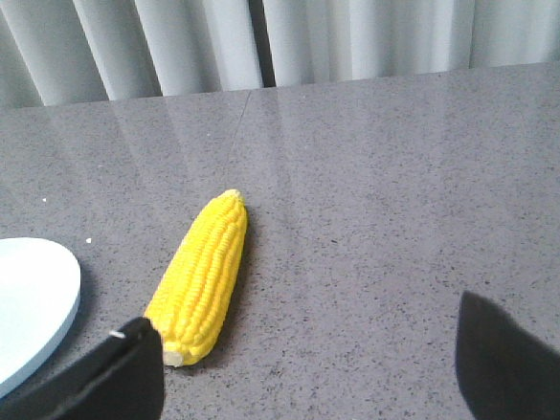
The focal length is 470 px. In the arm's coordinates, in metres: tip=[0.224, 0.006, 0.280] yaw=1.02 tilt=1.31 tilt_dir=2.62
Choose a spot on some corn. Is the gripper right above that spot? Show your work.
Corn: at (188, 306)
Going straight down, the gripper lands: below the image
Error right in the image ≈ -0.096 m
Error up in the image ≈ 0.139 m
Image right, in the arm's axes = (cos(yaw), sin(yaw)) = (cos(1.02), sin(1.02)) = (0.523, 0.852)
Image up, in the arm's axes = (-sin(yaw), cos(yaw)) = (-0.852, 0.523)
Move = error right * image right + error up * image up = -0.096 * (0.523, 0.852) + 0.139 * (-0.852, 0.523) = (-0.169, -0.009) m
Goal = tip + move = (0.224, 0.006) + (-0.169, -0.009) = (0.055, -0.003) m
Distance to move = sqrt((-0.169)^2 + (-0.009)^2) = 0.169 m
Lined up (within 0.02 m)? 0.169 >= 0.02, so no
